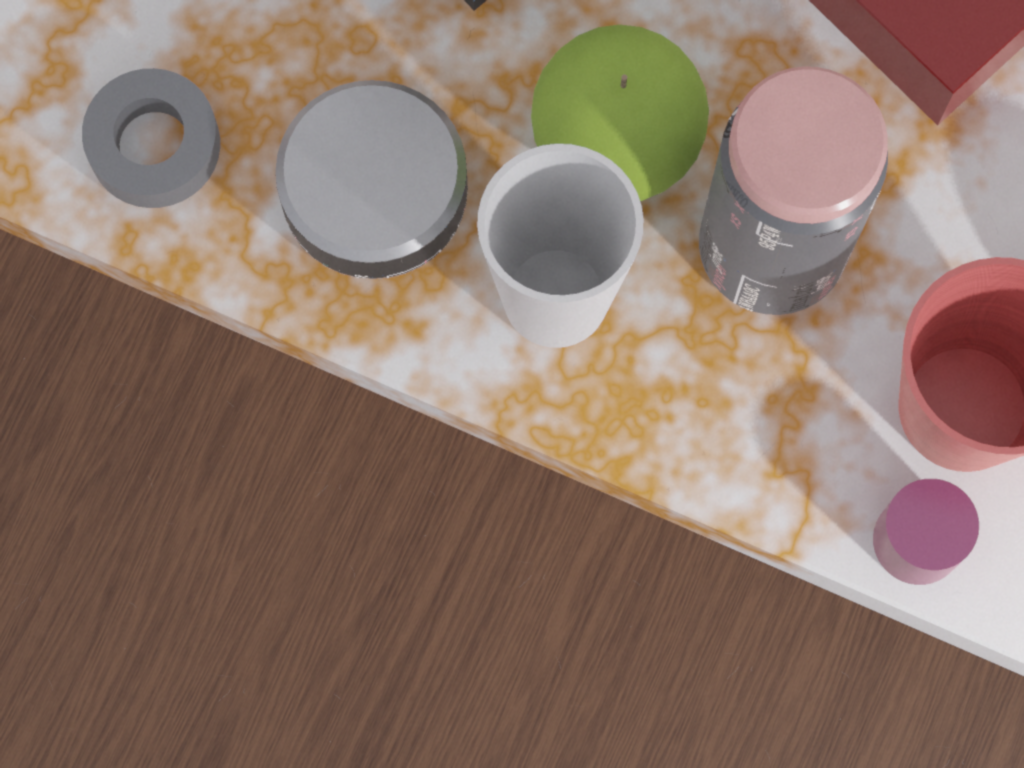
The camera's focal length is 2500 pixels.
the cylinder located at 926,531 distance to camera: 106.2 cm
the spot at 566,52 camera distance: 109.2 cm
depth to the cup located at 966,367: 111.6 cm
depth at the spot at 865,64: 115.4 cm
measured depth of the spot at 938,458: 108.8 cm
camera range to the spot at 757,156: 98.8 cm
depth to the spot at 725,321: 112.5 cm
